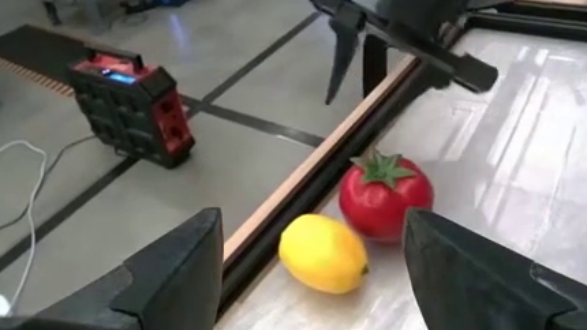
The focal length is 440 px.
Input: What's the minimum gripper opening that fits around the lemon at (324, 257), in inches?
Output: 2.5 in
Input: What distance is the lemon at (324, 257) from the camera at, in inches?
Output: 11.9 in
